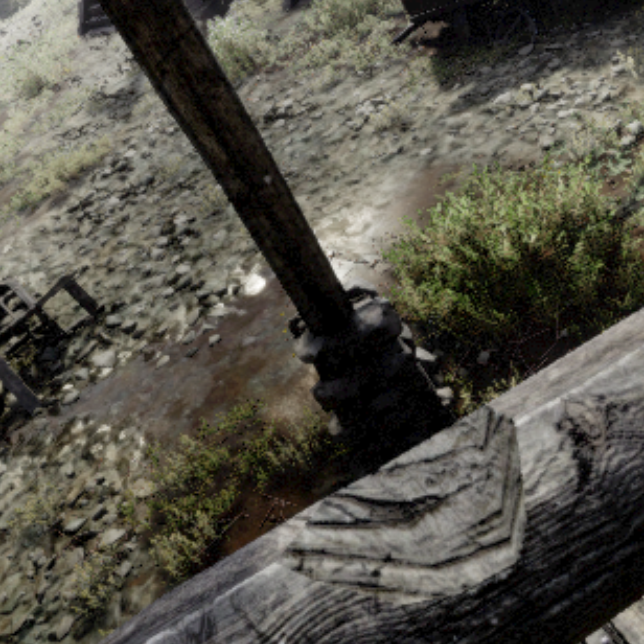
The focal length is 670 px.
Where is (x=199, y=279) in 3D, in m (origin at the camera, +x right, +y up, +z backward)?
(-1.24, 0.45, -7.33)

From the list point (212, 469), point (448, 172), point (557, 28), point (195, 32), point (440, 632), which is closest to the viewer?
point (440, 632)

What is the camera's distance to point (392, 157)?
24.9ft

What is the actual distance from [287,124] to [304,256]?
6316 mm

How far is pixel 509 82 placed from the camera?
25.1 ft

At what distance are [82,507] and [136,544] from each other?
0.81 meters

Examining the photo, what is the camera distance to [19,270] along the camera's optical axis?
31.3 feet

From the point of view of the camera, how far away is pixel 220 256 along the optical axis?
7617 millimetres

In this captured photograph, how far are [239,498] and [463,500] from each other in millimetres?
3921

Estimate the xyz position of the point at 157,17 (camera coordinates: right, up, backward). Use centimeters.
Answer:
(-63, 121, -279)

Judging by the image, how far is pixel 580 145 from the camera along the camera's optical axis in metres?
5.95

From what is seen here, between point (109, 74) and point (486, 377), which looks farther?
point (109, 74)

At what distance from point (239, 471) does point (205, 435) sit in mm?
672

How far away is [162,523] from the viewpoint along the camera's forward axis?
16.9 ft

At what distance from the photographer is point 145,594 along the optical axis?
478 centimetres

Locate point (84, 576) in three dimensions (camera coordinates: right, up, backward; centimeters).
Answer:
(-161, -177, -492)

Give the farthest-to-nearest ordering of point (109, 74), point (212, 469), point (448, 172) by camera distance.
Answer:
point (109, 74), point (448, 172), point (212, 469)

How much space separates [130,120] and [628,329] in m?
12.1

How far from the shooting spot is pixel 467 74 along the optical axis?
27.1 feet

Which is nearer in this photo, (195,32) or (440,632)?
(440,632)

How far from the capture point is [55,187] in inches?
426

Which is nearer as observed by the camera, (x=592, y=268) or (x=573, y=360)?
(x=573, y=360)

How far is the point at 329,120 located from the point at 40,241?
14.4 feet
